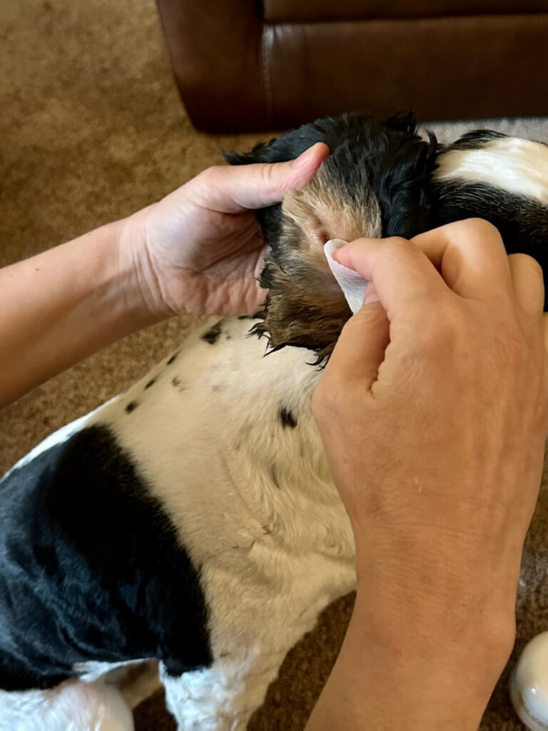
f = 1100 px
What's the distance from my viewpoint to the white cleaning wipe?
52.7 centimeters
